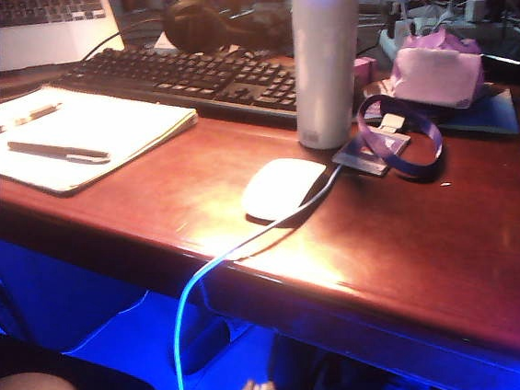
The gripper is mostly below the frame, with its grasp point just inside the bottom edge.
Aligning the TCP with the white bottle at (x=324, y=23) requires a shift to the right.
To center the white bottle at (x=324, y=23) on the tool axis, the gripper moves 2.9 centimetres right and 5.0 centimetres up.
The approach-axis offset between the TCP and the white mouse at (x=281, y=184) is 30.6 centimetres.
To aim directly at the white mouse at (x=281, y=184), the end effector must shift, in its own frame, down.
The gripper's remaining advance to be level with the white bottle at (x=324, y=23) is 39.1 centimetres.
